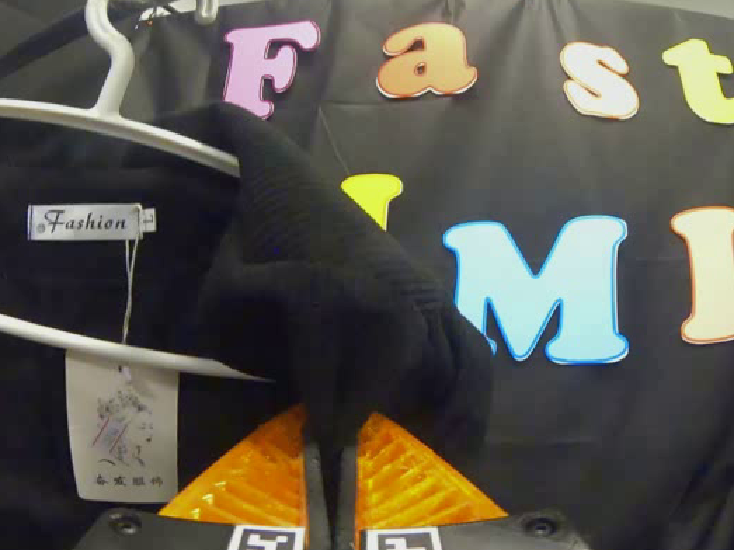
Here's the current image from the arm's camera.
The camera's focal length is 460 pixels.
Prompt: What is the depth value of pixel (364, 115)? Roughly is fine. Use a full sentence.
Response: Measured from the camera, pixel (364, 115) is 0.90 meters away.

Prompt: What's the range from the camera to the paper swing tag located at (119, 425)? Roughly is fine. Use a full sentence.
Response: From the viewpoint of this photo, the paper swing tag located at (119, 425) is 0.16 meters away.

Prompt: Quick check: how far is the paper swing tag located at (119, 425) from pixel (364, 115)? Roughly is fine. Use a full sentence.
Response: Measured in 3D, the distance from the paper swing tag located at (119, 425) to pixel (364, 115) is 0.87 meters.

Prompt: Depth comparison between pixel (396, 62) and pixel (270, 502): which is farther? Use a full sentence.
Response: Of pixel (396, 62) and pixel (270, 502), the more distant from the viewpoint is pixel (396, 62).

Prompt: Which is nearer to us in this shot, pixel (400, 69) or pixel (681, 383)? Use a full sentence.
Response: Looking at pixel (400, 69) and pixel (681, 383), what sits nearer the lens is pixel (681, 383).

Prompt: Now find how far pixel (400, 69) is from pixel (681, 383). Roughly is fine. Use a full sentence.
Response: The vector from pixel (681, 383) to pixel (400, 69) has a length of 0.94 meters.

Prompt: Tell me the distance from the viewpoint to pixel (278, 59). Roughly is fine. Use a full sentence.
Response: From the lens, pixel (278, 59) is about 0.98 meters away.

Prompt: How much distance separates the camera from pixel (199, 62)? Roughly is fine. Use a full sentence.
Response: Pixel (199, 62) is at a depth of 1.03 meters.

